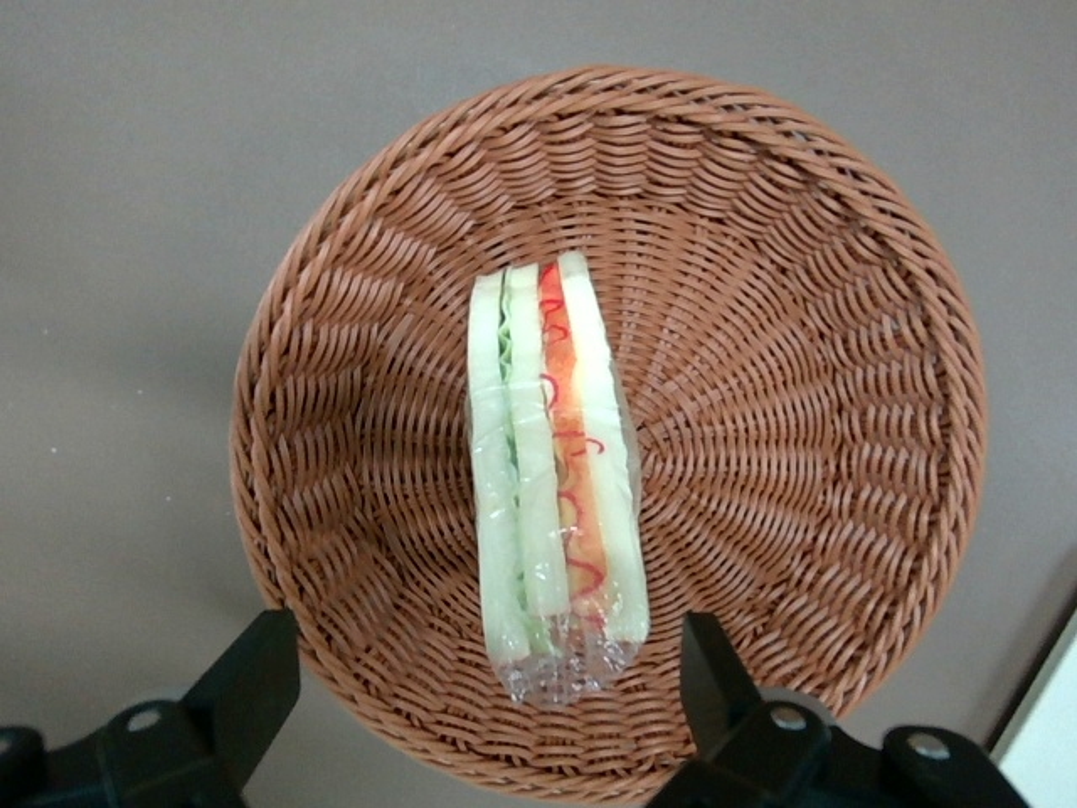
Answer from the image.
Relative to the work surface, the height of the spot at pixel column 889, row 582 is 5.0 cm.
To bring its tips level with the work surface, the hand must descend 14.5 cm.
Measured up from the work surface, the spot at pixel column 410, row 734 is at 5.5 cm.
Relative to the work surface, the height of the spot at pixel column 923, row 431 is 4.9 cm.
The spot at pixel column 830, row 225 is 4.3 cm above the work surface.
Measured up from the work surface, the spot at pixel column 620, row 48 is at 0.0 cm.
